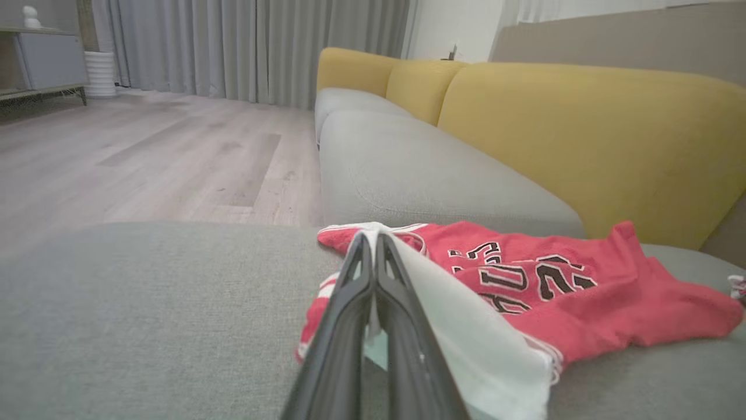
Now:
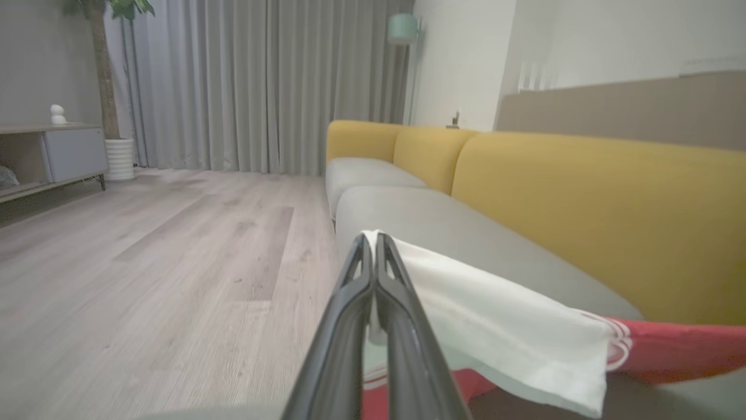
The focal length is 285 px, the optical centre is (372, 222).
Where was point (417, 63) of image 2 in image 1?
out of view
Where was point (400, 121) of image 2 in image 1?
[397, 55]
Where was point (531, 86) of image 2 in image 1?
[530, 18]
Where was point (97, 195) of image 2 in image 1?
[78, 109]
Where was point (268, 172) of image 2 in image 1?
[256, 102]
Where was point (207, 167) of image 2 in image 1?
[192, 91]
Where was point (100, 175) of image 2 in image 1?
[80, 88]
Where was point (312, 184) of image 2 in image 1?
[302, 116]
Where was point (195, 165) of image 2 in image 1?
[179, 88]
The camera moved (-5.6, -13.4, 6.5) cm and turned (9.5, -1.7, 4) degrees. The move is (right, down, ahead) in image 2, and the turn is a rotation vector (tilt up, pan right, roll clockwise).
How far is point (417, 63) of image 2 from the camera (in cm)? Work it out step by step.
Same point in image 1: out of view, so can't triangulate
Depth by eye ~ 301.0 cm
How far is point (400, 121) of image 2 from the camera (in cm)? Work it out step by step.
Same point in image 1: (397, 55)
Lens distortion: small
Without the rotation = (397, 55) rotated by (-9.5, 1.7, -4) degrees = (394, 112)
Parallax in y = 112 - 121 = -9 px, too small to triangulate
Depth by eye ~ 349.1 cm
